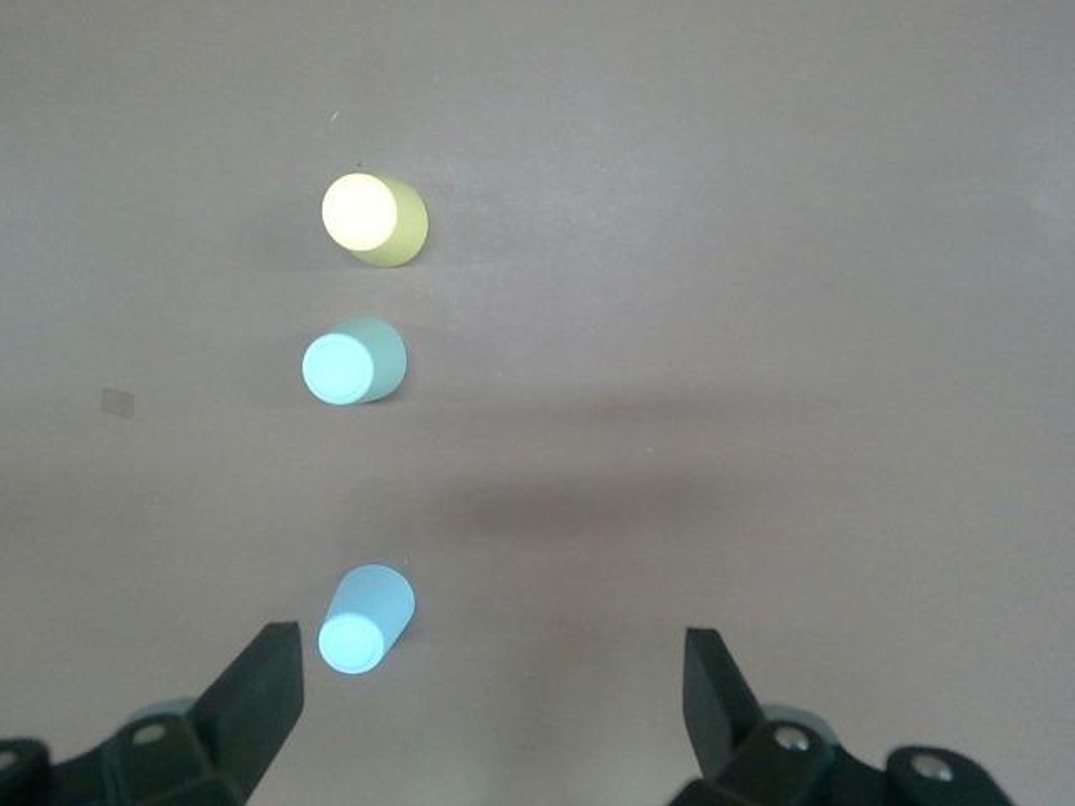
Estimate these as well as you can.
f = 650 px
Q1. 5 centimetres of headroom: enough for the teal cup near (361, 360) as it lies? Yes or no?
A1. no

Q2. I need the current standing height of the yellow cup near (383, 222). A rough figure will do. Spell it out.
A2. eight centimetres

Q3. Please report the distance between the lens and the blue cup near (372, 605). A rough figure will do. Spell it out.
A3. fifty-four centimetres

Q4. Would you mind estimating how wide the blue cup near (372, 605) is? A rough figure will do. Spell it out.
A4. six centimetres

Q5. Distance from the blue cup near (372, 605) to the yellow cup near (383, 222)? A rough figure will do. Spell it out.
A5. thirty-one centimetres

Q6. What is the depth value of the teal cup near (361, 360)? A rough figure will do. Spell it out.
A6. fifty-one centimetres

